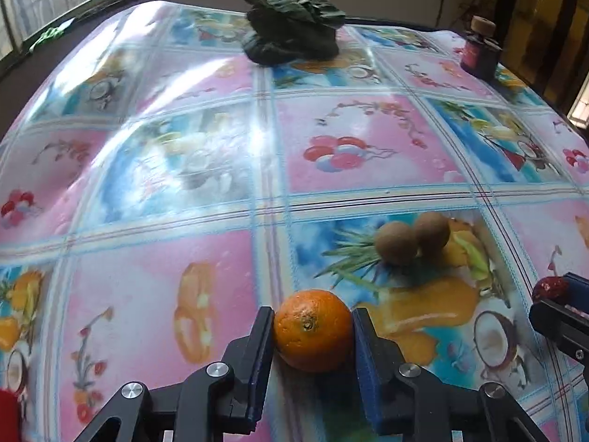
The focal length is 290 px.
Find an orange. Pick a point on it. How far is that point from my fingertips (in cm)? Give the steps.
Where the fingertips would meet: pixel (311, 324), depth ≈ 13.1 cm
Orange: pixel (313, 332), depth ≈ 10.0 cm
Forward = object depth − fingertip depth = 10.0 − 13.1 = -3.1 cm
Right of the fingertips ≈ 0.1 cm
Down from the fingertips ≈ -0.5 cm
Total distance = √(forward² + right² + down²) = √((-3.1)² + 0.1² + (-0.5)²) = 3.1 cm
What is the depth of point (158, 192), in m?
0.175
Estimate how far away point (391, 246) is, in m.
0.136
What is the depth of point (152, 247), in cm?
15.2
